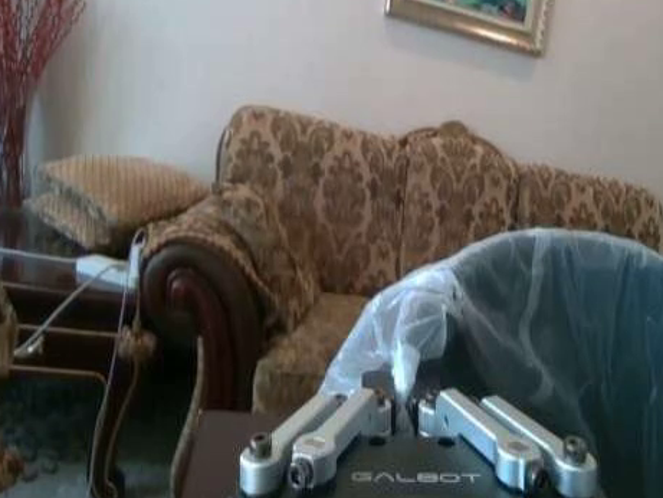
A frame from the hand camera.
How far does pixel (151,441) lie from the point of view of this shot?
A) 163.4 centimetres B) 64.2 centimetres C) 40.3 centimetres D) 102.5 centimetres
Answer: A
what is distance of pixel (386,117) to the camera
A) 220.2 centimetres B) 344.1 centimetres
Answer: A
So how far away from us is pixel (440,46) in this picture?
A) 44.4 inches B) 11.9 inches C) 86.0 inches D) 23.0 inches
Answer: C
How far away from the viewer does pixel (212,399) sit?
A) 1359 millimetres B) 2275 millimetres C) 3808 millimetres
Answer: A
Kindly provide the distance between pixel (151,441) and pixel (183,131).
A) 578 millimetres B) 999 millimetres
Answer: B
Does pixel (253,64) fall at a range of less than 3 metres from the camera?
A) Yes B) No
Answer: A
